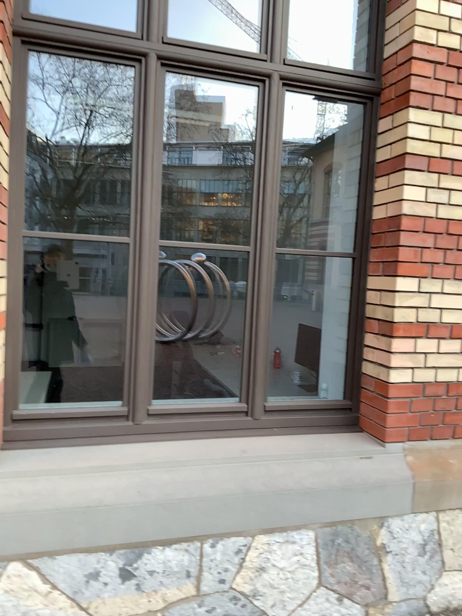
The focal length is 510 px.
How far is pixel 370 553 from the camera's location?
235 centimetres

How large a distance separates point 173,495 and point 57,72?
2.87 meters

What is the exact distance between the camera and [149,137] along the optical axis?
2.22 m

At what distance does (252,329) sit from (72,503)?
106 cm

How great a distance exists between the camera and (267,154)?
242 cm

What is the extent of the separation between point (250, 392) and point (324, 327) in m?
0.71

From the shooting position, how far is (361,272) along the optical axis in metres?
2.55

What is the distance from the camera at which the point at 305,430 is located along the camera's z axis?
250cm

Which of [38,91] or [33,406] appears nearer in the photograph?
[33,406]

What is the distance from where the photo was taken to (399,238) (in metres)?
2.43

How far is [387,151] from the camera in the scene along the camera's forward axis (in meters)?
2.40

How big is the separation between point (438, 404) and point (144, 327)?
4.77 ft

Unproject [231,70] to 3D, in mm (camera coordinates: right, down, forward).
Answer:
(4, -1049, 2318)

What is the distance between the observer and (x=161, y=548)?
6.72ft

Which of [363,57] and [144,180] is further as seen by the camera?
[363,57]

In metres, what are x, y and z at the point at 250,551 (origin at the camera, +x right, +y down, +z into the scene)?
(0.09, 1.06, 2.17)

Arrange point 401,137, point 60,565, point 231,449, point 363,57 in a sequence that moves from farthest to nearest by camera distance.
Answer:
point 363,57
point 401,137
point 231,449
point 60,565

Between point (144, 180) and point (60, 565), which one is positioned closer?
point (60, 565)

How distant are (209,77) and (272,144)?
1.37ft

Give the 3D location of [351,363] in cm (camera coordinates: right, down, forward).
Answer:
(62, 32, 262)

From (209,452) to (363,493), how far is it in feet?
2.41

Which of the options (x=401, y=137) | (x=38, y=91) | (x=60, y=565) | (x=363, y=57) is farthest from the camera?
(x=38, y=91)

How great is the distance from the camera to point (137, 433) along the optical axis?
228 cm
